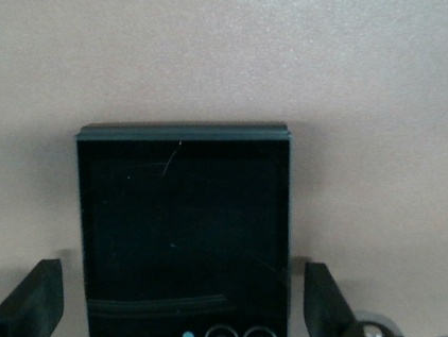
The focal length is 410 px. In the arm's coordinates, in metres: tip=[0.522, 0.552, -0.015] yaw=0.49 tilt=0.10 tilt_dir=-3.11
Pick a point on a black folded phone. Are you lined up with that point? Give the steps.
Black folded phone: pixel (184, 236)
Where the gripper would land: (186, 270)
Gap right in the image ≈ 0.003 m
Gap up in the image ≈ 0.022 m
Image right, in the arm's axes = (cos(yaw), sin(yaw)) = (cos(0.49), sin(0.49)) = (0.882, 0.471)
Image up, in the arm's axes = (-sin(yaw), cos(yaw)) = (-0.471, 0.882)
Move = gap right * image right + gap up * image up = 0.003 * (0.882, 0.471) + 0.022 * (-0.471, 0.882) = (-0.008, 0.021) m
Goal = tip + move = (0.522, 0.552) + (-0.008, 0.021) = (0.514, 0.573) m
Distance to move = sqrt((-0.008)^2 + 0.021^2) = 0.022 m
Lined up (within 0.02 m)? 0.022 >= 0.02, so no
